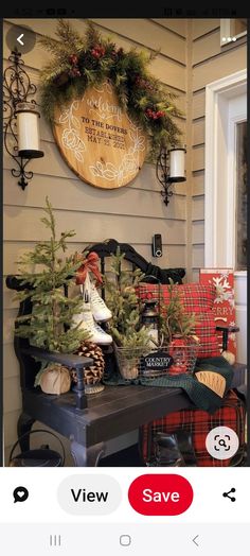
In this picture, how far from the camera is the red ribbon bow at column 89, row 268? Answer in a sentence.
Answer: It's about 2.17 meters away.
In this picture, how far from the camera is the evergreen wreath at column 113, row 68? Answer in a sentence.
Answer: It's about 2.40 meters away.
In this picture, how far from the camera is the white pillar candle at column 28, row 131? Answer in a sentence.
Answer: It's about 2.03 meters away.
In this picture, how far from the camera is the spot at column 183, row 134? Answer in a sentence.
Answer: It's about 2.89 meters away.
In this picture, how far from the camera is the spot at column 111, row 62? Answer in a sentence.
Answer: It's about 2.35 meters away.
